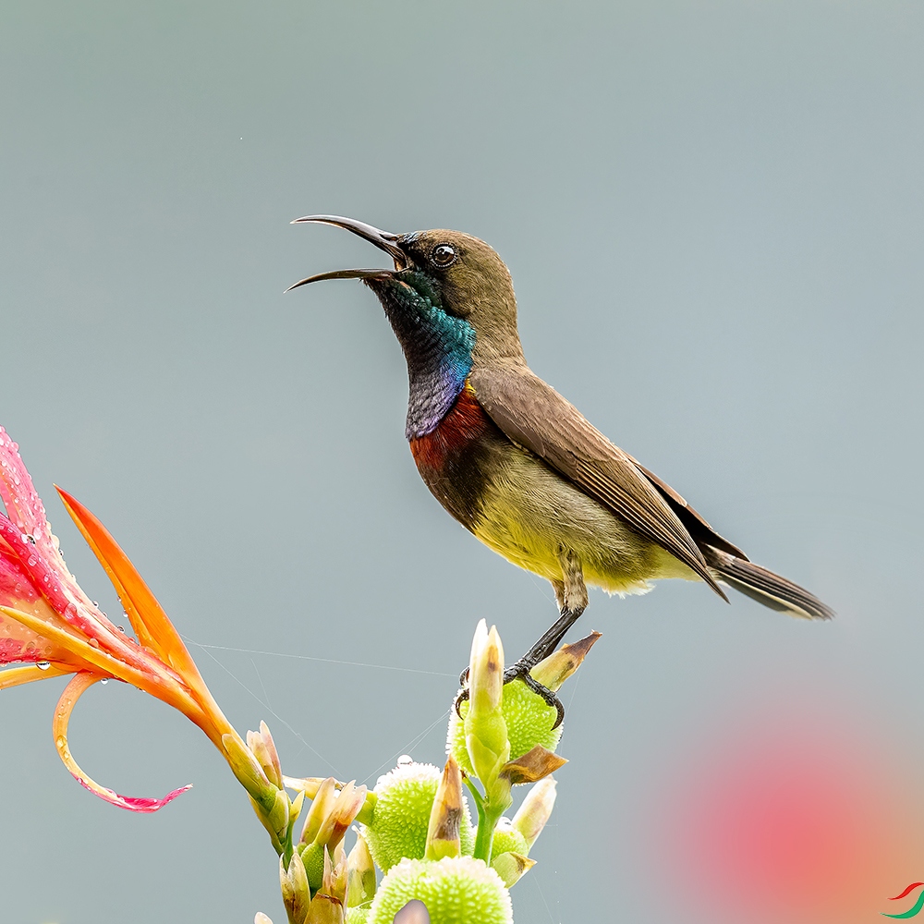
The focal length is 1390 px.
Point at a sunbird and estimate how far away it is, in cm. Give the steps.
Pixel: (533, 448)
Edges: (329, 215), (795, 614)
Apparent size = sqrt((795 - 329)^2 + (614 - 215)^2) = 613 px
Physical size ≈ 11.7 cm
Distance = focal length * physical size / apparent size = 1390 * 11.7 / 613 = 26.5 cm
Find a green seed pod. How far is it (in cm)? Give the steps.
Pixel: (517, 726)
Edges: (448, 747), (553, 711)
Apparent size = sqrt((553 - 448)^2 + (747 - 711)^2) = 111 px
Physical size ≈ 1.8 cm
Distance = focal length * physical size / apparent size = 1390 * 1.8 / 111 = 22.5 cm
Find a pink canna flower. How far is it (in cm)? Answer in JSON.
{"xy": [31, 603], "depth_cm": 21.5}
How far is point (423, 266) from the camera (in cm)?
26.8
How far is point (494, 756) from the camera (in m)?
0.209
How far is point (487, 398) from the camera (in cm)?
26.3
